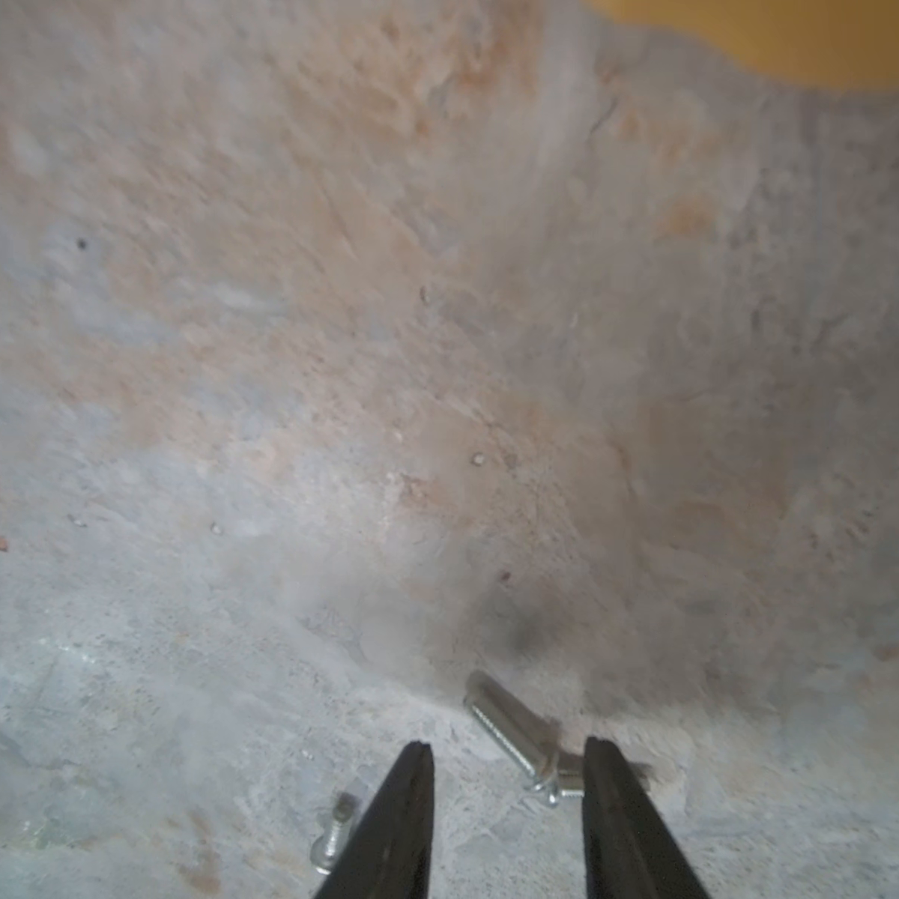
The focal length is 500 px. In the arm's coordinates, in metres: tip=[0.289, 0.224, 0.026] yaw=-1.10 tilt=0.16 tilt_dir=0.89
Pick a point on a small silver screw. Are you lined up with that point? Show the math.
Small silver screw: pixel (342, 813)
Where the gripper would land: (516, 706)
Error right in the image ~ -0.043 m
Error up in the image ~ -0.034 m
Image right, in the arm's axes = (cos(yaw), sin(yaw)) = (cos(-1.10), sin(-1.10)) = (0.454, -0.891)
Image up, in the arm's axes = (-sin(yaw), cos(yaw)) = (0.891, 0.454)
Move = error right * image right + error up * image up = -0.043 * (0.454, -0.891) + (-0.034) * (0.891, 0.454) = (-0.050, 0.023) m
New position = tip + move = (0.289, 0.224) + (-0.050, 0.023) = (0.239, 0.247) m
Length of the move = sqrt((-0.050)**2 + 0.023**2) = 0.055 m
Lined up (within 0.02 m)? 0.055 >= 0.02, so no
